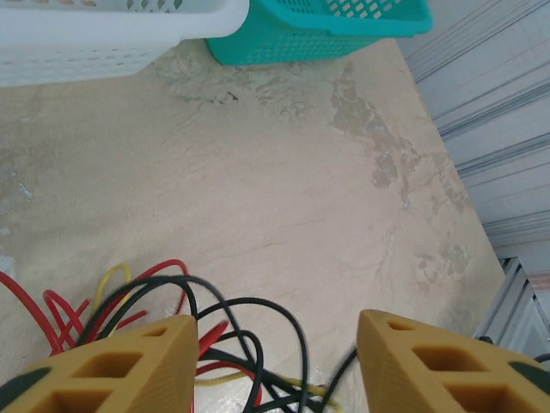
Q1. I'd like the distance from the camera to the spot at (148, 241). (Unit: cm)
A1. Approximately 23 cm.

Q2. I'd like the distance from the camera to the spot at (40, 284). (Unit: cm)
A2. Approximately 19 cm.

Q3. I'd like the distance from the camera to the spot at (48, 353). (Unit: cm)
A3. Approximately 18 cm.

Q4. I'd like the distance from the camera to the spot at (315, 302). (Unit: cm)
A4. Approximately 30 cm.

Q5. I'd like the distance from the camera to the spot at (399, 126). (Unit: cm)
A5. Approximately 47 cm.

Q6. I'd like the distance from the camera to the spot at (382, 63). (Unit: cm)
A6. Approximately 49 cm.

